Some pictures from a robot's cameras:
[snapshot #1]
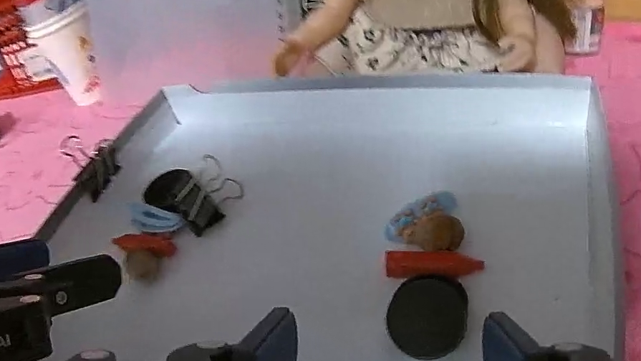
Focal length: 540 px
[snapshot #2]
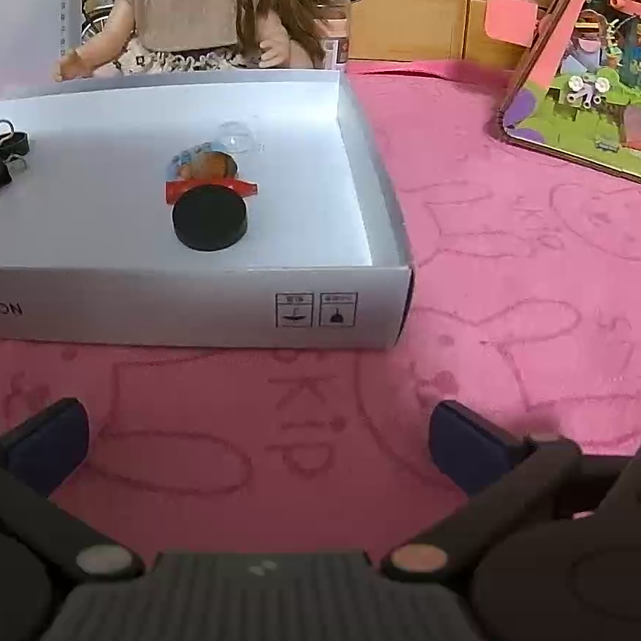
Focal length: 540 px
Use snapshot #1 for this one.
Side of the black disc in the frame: right.
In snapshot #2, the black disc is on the left.
